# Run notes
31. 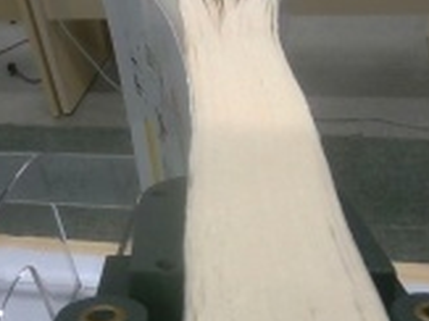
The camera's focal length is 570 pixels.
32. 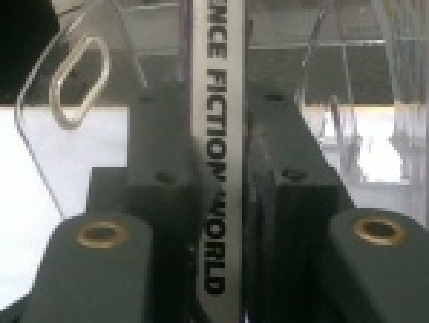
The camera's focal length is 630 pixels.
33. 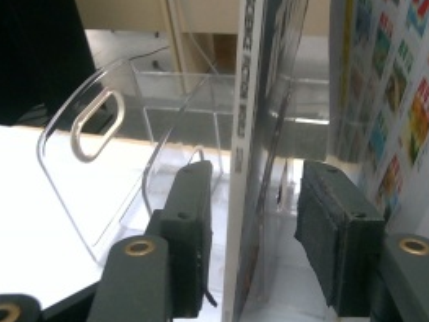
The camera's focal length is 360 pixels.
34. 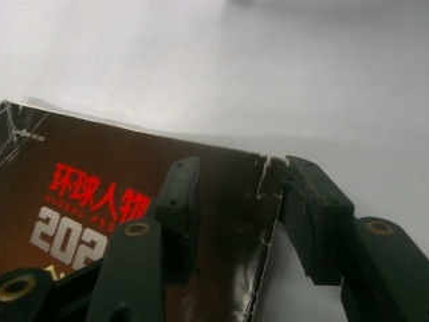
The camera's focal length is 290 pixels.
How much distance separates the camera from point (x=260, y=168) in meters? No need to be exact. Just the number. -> 0.1
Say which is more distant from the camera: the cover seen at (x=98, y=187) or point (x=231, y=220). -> cover seen at (x=98, y=187)
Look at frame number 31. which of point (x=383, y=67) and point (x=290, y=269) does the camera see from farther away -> point (x=383, y=67)
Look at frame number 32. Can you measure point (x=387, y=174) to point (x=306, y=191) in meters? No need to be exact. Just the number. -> 0.4
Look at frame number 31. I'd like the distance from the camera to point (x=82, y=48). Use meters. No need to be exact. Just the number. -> 1.8
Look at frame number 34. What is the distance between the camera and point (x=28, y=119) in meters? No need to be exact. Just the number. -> 0.2
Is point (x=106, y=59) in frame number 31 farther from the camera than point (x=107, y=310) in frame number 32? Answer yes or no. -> yes
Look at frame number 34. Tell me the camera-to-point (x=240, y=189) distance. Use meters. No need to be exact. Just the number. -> 0.1
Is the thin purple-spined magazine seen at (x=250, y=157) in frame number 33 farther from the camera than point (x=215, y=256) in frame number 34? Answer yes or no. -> yes
